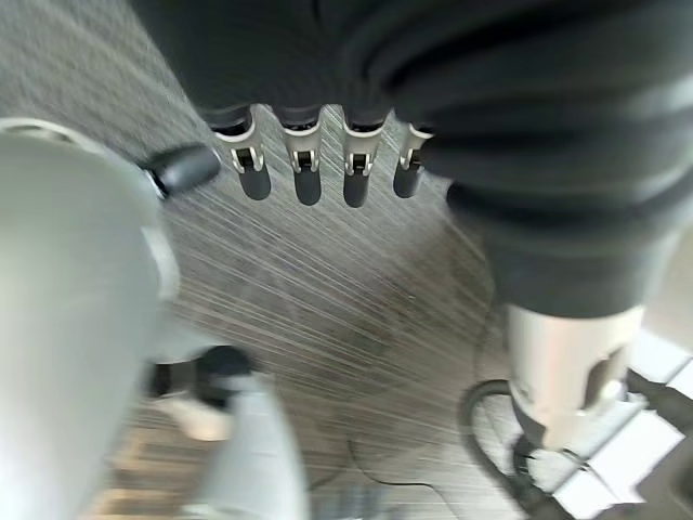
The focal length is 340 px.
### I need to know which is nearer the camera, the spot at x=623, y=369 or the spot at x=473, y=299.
That would be the spot at x=623, y=369.

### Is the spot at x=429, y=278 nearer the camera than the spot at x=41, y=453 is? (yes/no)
No

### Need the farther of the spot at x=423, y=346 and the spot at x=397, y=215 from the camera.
The spot at x=423, y=346.

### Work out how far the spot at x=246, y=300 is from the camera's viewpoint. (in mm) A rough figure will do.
762 mm, roughly.

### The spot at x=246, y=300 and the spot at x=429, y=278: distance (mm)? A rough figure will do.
They're about 497 mm apart.

